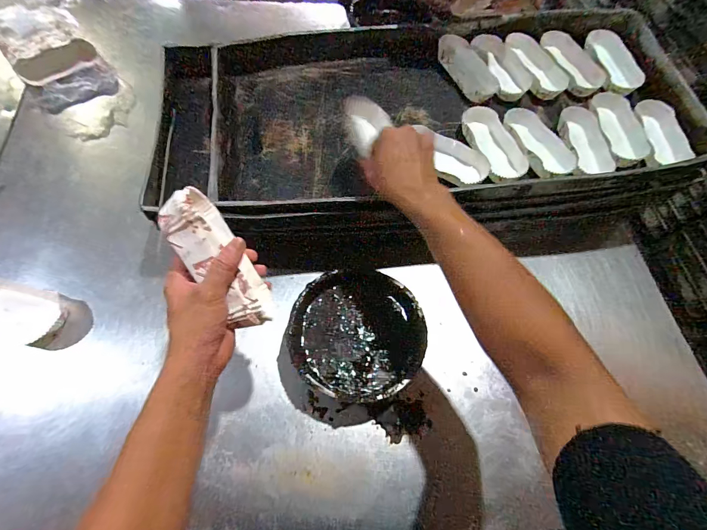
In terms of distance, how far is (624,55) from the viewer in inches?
26.76

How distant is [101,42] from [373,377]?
0.946 metres

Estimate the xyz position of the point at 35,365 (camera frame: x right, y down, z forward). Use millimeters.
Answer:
(-461, 146, 512)

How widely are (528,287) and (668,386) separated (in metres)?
0.487

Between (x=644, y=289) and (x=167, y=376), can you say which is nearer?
(x=167, y=376)

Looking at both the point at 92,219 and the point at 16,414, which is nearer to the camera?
the point at 16,414

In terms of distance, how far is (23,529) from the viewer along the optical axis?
45.1cm

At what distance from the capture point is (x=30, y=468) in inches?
18.83

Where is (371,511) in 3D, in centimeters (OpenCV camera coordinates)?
(2.5, 33.3, 47.7)

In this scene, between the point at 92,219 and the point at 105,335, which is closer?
the point at 105,335

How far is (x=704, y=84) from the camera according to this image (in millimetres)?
583

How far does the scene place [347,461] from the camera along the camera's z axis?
0.500 metres

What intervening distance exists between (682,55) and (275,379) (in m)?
0.875

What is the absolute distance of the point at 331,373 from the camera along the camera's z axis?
51.5 centimetres

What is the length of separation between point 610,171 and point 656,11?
32.8cm

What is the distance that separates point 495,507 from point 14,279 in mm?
801

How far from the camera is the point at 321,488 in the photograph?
1.596 ft

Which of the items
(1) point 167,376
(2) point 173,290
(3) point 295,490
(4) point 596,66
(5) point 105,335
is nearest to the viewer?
(1) point 167,376

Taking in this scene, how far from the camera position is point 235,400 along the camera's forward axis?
1.712ft

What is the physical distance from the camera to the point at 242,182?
1.881 ft

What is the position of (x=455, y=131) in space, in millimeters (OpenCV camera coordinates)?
(181, -237, 626)

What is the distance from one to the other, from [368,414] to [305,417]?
9.2 cm

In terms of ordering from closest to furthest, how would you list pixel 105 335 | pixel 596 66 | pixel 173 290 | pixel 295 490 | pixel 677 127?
pixel 173 290 → pixel 295 490 → pixel 105 335 → pixel 677 127 → pixel 596 66
